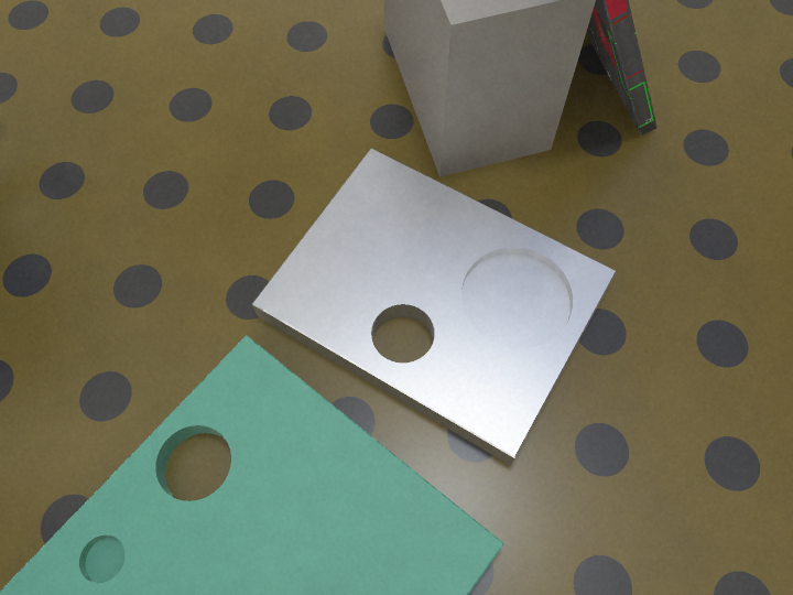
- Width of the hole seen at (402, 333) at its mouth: 1 inch
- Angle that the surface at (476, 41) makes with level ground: 90°
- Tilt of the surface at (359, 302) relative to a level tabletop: 0°
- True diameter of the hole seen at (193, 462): 1 inch
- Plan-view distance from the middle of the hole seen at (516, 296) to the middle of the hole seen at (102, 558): 7 inches
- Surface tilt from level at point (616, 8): 90°
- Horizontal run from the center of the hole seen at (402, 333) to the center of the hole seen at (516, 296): 2 inches
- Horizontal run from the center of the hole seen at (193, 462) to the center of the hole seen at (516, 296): 5 inches
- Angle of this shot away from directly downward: 25°
